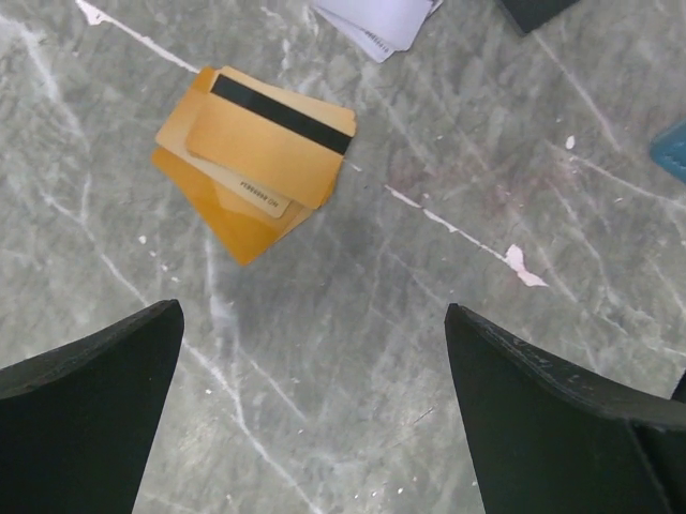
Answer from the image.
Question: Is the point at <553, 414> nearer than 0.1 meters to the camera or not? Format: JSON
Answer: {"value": true}

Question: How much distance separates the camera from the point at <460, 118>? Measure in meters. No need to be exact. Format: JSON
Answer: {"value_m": 0.28}

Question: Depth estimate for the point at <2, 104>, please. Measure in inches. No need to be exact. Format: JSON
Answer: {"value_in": 10}

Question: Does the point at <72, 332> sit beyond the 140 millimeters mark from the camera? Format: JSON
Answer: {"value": true}

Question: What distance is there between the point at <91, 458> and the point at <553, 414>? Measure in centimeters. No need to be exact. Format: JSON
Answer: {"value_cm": 9}

